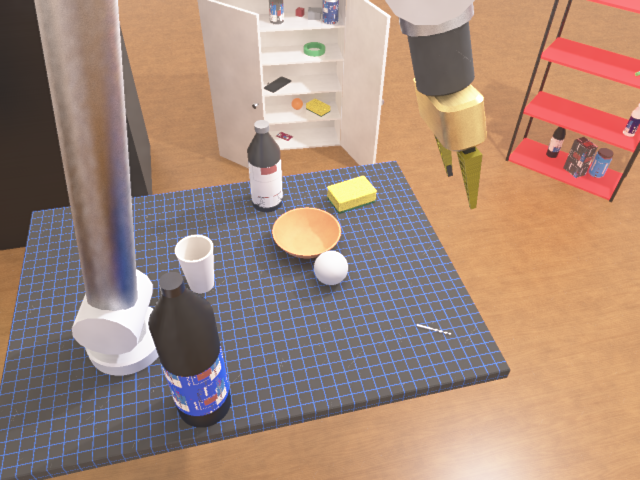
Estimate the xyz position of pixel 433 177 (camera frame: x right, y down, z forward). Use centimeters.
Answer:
(58.3, -32.1, 284.3)

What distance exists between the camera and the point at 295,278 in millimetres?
1110

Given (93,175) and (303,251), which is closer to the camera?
(93,175)

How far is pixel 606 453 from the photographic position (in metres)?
1.83

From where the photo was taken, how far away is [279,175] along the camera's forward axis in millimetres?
1197

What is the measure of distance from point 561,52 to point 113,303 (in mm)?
2425

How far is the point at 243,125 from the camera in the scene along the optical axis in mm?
2690

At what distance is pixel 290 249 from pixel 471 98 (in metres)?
0.63

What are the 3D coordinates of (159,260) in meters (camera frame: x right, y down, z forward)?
(-0.331, 0.042, 1.140)

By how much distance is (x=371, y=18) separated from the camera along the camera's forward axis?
2344mm

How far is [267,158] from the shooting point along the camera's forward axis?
3.749 feet

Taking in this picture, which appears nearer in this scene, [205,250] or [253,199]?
[205,250]

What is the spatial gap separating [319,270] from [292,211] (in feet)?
0.60

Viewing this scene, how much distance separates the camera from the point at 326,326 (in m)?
1.03

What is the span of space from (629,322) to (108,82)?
88.02 inches

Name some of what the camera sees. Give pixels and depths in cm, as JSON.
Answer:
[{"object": "bowl", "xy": [306, 232], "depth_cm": 119.7}]

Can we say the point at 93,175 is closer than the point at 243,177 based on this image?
Yes

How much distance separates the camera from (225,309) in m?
1.05
